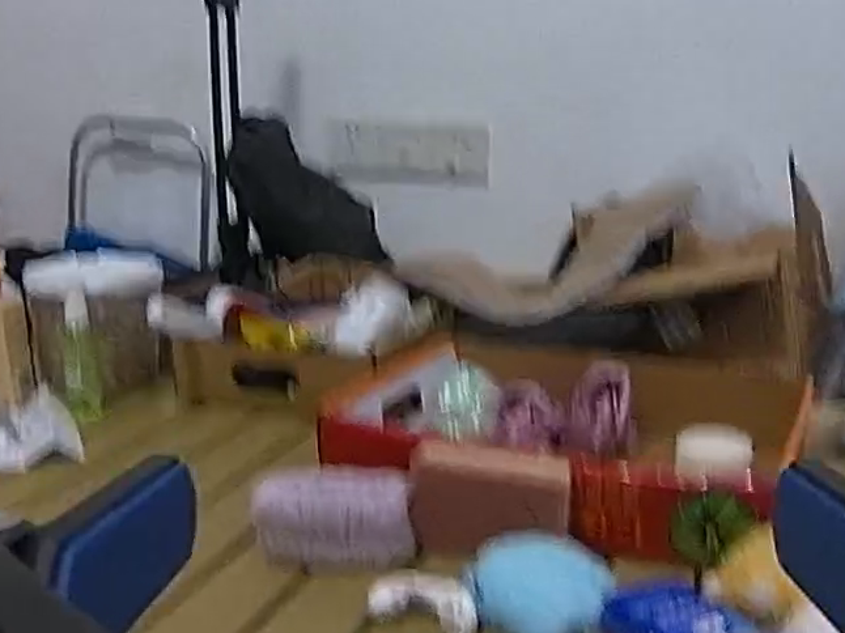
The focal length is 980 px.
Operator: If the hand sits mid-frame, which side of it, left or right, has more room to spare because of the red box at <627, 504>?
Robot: left
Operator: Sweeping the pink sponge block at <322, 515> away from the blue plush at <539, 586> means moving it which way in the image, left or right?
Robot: left
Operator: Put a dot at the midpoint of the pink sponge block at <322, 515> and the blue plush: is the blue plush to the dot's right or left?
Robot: right
